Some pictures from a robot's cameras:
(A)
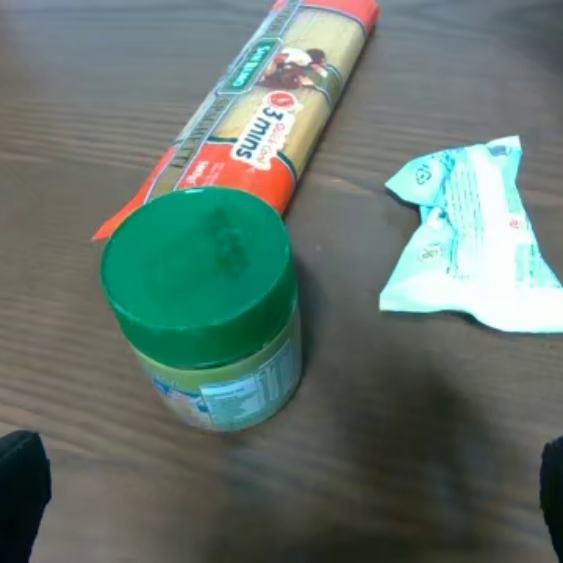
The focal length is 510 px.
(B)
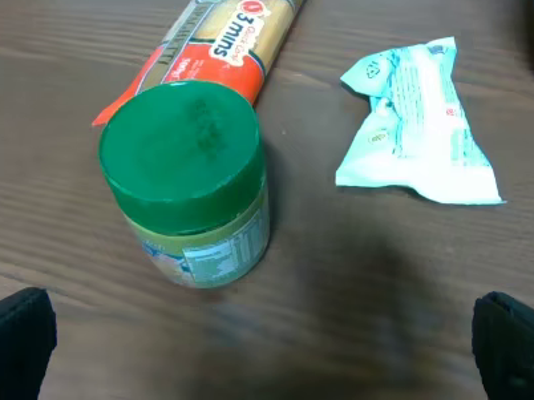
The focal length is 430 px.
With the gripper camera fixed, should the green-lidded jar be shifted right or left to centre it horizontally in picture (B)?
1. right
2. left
1.
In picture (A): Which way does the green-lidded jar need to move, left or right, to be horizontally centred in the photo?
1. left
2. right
2.
